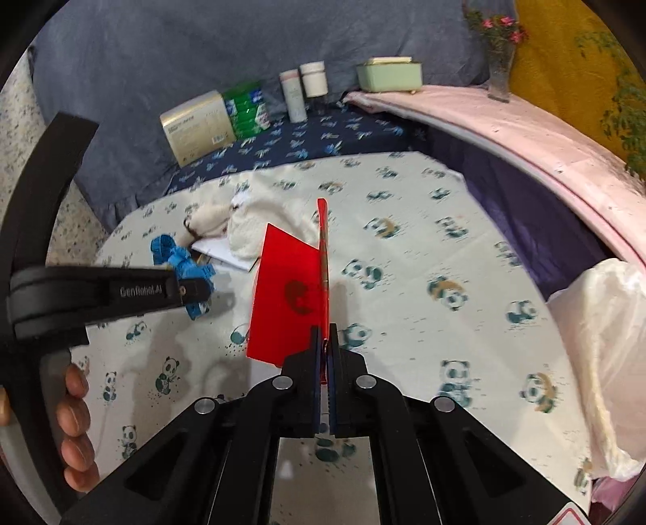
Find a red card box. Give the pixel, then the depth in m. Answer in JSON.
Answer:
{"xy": [286, 294], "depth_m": 0.132}

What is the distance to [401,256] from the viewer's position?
22.6 cm

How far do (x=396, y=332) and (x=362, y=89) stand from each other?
0.859 meters

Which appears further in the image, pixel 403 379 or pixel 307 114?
pixel 307 114

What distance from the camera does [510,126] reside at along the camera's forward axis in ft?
1.227

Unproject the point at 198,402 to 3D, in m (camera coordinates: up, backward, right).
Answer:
(-0.042, -0.065, -0.040)

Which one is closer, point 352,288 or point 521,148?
point 352,288

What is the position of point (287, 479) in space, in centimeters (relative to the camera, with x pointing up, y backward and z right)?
(-12.9, -11.5, -2.3)

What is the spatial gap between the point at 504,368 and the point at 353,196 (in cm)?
25.9

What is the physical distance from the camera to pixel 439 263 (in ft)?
0.697

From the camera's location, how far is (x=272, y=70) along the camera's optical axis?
2.012ft

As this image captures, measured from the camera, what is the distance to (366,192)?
31.2cm

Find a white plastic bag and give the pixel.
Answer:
(606, 343)

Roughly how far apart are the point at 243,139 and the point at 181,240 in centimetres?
61.7

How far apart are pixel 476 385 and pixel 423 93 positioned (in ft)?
2.786

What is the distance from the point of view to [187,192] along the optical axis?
424 mm

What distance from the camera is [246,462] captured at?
0.046 m

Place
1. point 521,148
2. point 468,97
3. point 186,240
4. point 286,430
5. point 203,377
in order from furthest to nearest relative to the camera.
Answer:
point 468,97, point 521,148, point 186,240, point 203,377, point 286,430

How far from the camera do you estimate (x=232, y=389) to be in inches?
6.39
